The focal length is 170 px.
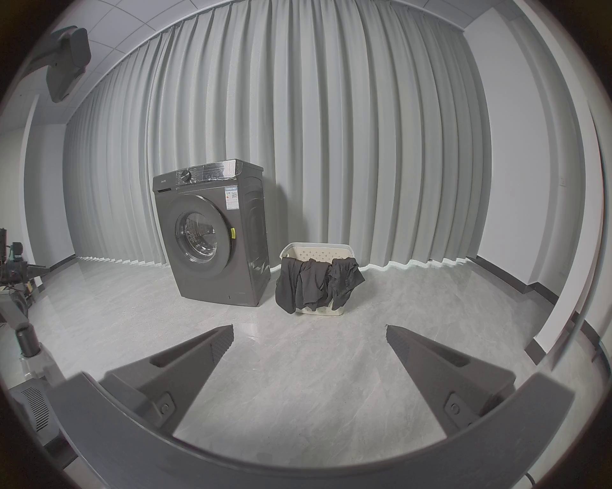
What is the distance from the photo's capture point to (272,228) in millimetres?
1344

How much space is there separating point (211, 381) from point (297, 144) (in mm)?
1509

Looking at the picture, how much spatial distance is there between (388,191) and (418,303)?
0.855 metres

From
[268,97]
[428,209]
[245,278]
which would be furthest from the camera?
[428,209]

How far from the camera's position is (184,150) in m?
1.143

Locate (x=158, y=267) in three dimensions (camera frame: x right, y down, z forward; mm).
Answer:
(-1603, 250, 1433)

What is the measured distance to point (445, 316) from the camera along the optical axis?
77.2 centimetres

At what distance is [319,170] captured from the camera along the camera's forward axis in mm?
1159

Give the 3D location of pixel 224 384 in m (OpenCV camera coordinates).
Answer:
(-0.326, 0.558, 0.496)

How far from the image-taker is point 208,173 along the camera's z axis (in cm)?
69.8

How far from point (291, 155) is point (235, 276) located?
0.923 meters

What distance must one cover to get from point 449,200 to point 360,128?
1018 mm

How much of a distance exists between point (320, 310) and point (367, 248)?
0.742m

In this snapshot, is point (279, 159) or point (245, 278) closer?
point (245, 278)

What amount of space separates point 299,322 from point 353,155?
1230 mm

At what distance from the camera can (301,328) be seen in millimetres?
810

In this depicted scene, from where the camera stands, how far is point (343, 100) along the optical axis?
0.969 m

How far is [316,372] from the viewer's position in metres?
0.574

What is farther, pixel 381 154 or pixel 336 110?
pixel 381 154

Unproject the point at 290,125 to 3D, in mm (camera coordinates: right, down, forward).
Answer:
(-112, -875, 1060)

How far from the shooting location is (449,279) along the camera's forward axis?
1.142 m

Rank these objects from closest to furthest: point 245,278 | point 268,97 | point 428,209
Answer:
point 245,278
point 268,97
point 428,209

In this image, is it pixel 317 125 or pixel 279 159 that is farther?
pixel 279 159
